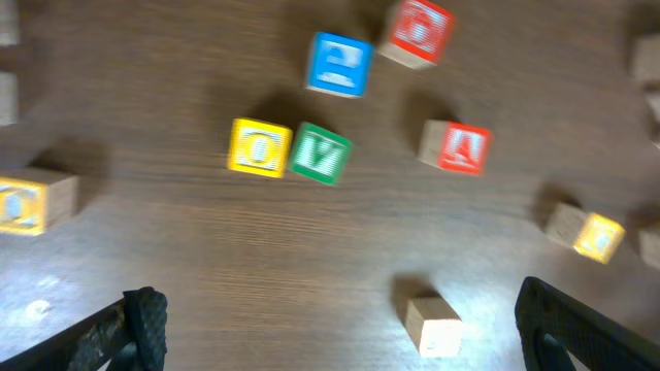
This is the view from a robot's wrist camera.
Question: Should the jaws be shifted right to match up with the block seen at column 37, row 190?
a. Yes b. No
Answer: b

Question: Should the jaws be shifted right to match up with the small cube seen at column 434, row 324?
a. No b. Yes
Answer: b

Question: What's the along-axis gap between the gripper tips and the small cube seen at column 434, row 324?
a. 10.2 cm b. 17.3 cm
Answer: a

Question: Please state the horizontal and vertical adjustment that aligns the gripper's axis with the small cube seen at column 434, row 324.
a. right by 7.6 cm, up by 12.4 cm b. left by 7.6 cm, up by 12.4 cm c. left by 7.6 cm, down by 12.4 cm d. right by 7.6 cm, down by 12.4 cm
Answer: d

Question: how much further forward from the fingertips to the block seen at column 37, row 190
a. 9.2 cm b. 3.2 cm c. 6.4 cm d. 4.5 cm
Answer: a

